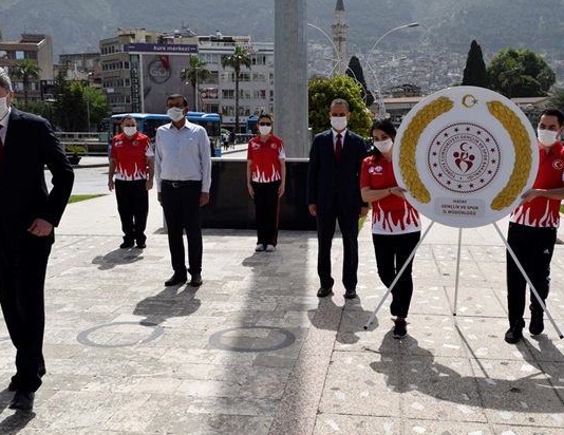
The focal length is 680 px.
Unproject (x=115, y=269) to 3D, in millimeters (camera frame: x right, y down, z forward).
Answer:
(-1964, 617, 8040)

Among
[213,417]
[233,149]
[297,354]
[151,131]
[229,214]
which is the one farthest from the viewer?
[233,149]

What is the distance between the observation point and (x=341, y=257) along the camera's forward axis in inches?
339

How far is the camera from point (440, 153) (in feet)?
17.0

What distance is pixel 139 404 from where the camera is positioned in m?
4.04

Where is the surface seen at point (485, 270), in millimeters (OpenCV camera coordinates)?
(2373, 623, 7964)

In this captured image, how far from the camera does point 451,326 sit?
5.65 m

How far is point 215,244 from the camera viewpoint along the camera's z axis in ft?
32.1

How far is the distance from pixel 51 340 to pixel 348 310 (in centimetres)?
256

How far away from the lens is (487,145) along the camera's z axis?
16.7 feet

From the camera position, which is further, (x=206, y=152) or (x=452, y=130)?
(x=206, y=152)

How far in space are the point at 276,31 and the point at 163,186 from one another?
4.75 meters

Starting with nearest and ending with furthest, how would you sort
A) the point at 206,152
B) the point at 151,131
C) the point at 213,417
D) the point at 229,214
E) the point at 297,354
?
the point at 213,417
the point at 297,354
the point at 206,152
the point at 229,214
the point at 151,131

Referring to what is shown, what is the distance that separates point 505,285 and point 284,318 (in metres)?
2.69

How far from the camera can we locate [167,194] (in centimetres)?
727

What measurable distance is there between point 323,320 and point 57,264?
4043 mm

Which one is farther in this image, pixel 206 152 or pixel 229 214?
pixel 229 214

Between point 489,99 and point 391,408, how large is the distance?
7.88 ft

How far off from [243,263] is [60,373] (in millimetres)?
3953

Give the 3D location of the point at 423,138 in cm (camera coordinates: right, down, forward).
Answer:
(107, -59, 517)

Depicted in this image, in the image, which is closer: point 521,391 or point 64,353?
point 521,391

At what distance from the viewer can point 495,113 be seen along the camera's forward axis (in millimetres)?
5006

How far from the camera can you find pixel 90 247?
31.5 feet
